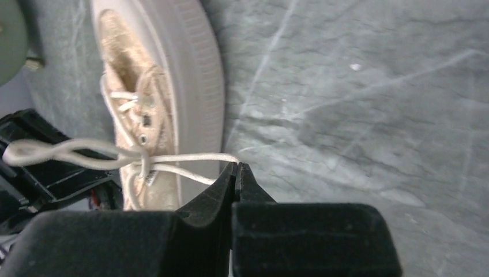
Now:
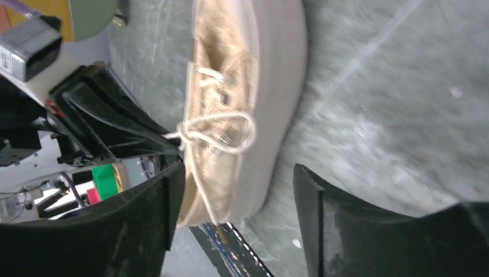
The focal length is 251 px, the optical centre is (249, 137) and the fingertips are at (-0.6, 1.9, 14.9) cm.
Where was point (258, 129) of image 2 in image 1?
[190, 144]
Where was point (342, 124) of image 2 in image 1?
[269, 122]
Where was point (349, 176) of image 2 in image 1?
[288, 172]
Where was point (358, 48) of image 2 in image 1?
[264, 43]
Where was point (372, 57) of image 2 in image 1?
[277, 49]
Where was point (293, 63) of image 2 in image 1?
[208, 69]
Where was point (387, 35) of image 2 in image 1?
[284, 25]
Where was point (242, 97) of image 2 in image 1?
[164, 114]
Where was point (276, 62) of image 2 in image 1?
[189, 71]
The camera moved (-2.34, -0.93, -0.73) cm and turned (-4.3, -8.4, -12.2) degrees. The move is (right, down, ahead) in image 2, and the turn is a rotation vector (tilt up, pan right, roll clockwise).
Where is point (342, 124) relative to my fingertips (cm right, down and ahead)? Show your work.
Match in image 1: (269, 122)
Lens distortion: small
Without the rotation = (269, 122) rotated by (4.3, 8.4, 12.2) degrees = (312, 111)
Shift in x = 312 - 342 = -30 px
Pixels from centre = 312 - 249 = 63 px
Depth = (focal length * move right - pixels from centre * move ahead) / shift = (251 * (-2.34) - 63 * (-0.73)) / (-30) = (-587.34 - (-45.99)) / (-30) = -541.35 / (-30) = 18.0 cm
Right of the camera = (x - centre x) * depth / focal length = (342 - 249) * 18.0 / 251 = 6.7 cm
Down from the camera = (y - centre y) * depth / focal length = (124 - 137) * 18.0 / 251 = -0.9 cm
From the fingertips = (right, down, depth) - fingertips = (6.7, -0.9, 18.0) - (-0.6, 1.9, 14.9) = (7.3, -2.8, 3.1) cm
Would closing now pinch that exact spot? no
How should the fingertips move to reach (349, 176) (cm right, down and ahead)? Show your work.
Match in image 1: (288, 172)
Lens distortion: small
Without the rotation = (288, 172) rotated by (4.3, 8.4, 12.2) degrees = (319, 165)
Shift in x = 319 - 349 = -30 px
Pixels from centre = 319 - 249 = 70 px
Depth = (focal length * move right - pixels from centre * move ahead) / shift = (251 * (-2.34) - 70 * (-0.73)) / (-30) = (-587.34 - (-51.1)) / (-30) = -536.24 / (-30) = 17.9 cm
Right of the camera = (x - centre x) * depth / focal length = (349 - 249) * 17.9 / 251 = 7.1 cm
Down from the camera = (y - centre y) * depth / focal length = (176 - 137) * 17.9 / 251 = 2.8 cm
From the fingertips = (right, down, depth) - fingertips = (7.1, 2.8, 17.9) - (-0.6, 1.9, 14.9) = (7.7, 0.9, 3.0) cm
Would closing now pinch that exact spot? no
